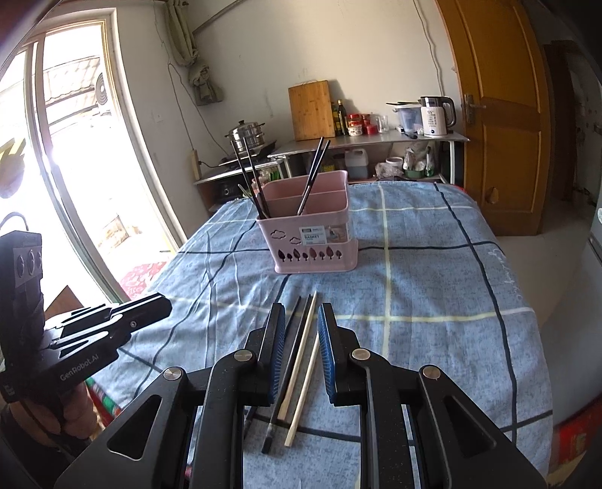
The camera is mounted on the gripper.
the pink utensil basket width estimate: 6 inches.
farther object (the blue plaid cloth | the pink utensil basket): The pink utensil basket.
